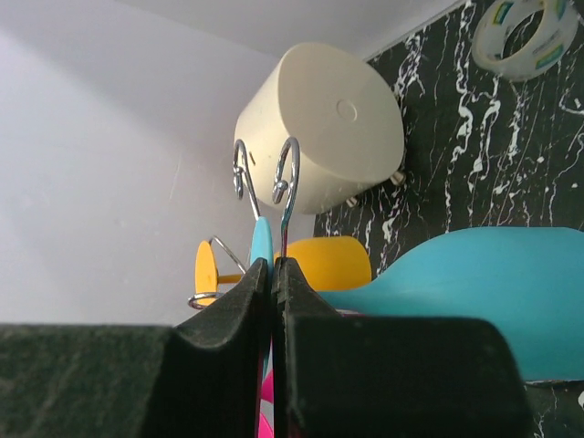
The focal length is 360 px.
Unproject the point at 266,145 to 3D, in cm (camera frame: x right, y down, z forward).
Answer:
(-3.7, -11.1, 52.0)

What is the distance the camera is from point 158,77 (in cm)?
72.0

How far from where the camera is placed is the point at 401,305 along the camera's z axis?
123 millimetres

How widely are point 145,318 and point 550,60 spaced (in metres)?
0.776

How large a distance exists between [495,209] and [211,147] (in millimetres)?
558

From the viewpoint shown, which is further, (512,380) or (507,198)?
(507,198)

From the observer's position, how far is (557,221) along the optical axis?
1.242 feet

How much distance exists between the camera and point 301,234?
85.8cm

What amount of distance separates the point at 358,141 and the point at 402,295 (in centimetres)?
43.7

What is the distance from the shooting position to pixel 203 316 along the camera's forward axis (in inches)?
3.27

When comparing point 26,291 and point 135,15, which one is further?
point 135,15

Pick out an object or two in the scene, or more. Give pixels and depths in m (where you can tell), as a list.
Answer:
- teal wine glass [493, 292]
- tape roll [525, 36]
- white cylinder [319, 128]: 0.504 m

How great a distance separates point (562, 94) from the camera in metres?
0.391

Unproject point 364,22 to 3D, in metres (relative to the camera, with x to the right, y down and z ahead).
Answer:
(0.134, -0.374, 0.666)

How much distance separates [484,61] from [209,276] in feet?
1.335

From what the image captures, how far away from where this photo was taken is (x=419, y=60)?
23.72 inches

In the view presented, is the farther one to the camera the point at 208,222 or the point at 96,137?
the point at 208,222

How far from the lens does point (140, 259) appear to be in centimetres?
72.1
